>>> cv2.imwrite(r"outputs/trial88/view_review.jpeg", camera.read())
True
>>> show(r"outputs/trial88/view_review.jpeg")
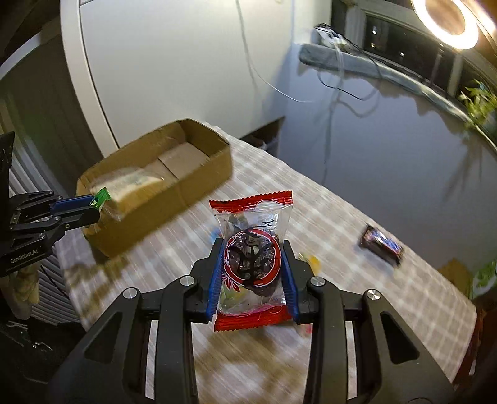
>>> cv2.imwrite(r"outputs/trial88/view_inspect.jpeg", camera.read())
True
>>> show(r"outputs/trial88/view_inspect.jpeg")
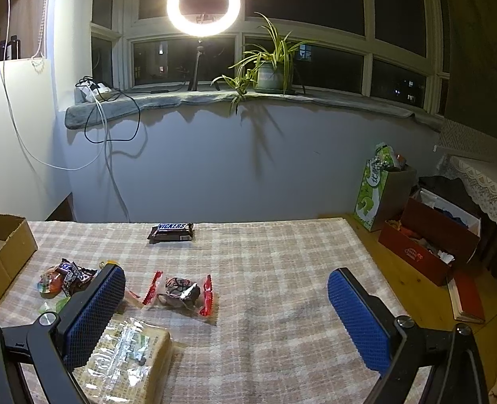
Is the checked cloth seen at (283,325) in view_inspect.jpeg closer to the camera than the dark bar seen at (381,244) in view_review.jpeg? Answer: no
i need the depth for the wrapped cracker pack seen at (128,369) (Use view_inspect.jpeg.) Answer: 6.7 inches
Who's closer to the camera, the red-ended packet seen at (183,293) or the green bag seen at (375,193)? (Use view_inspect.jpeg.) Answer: the red-ended packet
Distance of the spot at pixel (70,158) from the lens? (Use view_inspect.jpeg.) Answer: 28.6 inches
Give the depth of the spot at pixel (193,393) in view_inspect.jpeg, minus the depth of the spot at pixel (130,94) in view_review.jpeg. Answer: -4.7 inches
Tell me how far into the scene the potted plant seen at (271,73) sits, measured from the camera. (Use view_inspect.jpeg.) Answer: 27.6 inches
